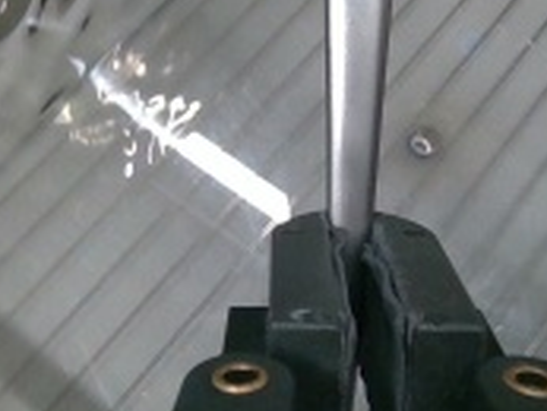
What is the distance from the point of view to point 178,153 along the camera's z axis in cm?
16.1

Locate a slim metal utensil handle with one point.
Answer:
(358, 30)

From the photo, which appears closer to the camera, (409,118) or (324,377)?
(324,377)

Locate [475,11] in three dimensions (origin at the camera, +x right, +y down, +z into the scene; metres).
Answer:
(0.051, -0.049, 0.175)

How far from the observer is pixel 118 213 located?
0.511 feet

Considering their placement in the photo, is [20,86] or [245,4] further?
[245,4]

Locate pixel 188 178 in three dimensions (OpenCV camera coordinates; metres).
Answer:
(-0.020, -0.006, 0.159)

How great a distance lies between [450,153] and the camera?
6.35 inches

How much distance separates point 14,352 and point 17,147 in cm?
4.7

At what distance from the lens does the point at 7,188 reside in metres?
0.157

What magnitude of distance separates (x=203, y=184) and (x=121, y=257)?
0.081 ft

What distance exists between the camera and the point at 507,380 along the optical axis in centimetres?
7.0

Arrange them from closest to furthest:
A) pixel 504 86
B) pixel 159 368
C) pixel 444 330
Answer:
pixel 444 330 < pixel 159 368 < pixel 504 86

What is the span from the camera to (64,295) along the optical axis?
0.150 meters

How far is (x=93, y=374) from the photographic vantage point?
0.144m

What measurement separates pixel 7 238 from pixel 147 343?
0.040 metres

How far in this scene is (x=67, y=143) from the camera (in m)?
0.161

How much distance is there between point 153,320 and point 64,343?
0.063 feet
